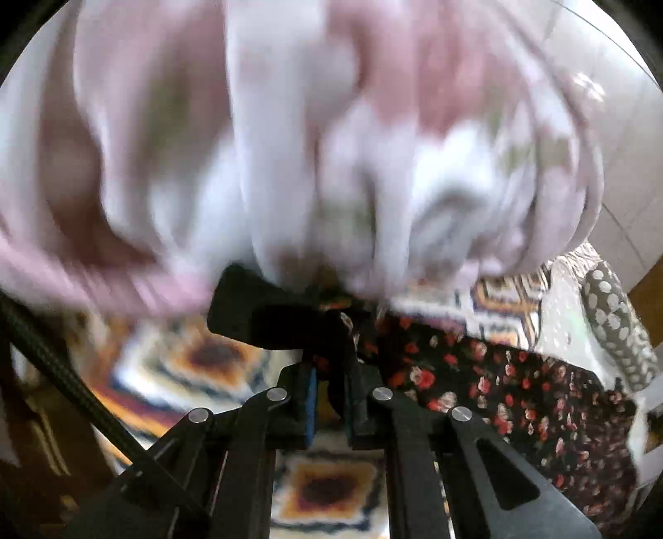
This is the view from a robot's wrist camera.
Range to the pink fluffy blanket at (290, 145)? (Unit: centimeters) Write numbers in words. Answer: Eight centimetres.
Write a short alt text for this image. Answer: A black gripper close to a soft pink and white fabric above a patterned bedspread.
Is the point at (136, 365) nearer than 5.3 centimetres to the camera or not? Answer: No.
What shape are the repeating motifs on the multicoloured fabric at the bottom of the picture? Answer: Roughly diamond-shaped
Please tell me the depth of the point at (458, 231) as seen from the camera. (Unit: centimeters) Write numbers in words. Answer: Sixteen centimetres.
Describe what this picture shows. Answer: A black gripper is in front of a bunched, blurry pink and white fabric, with a dark floral cloth and a colourful patterned cover beneath it and pale floor tiles at the upper right.
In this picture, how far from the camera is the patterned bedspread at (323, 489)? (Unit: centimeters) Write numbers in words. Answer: Twelve centimetres.
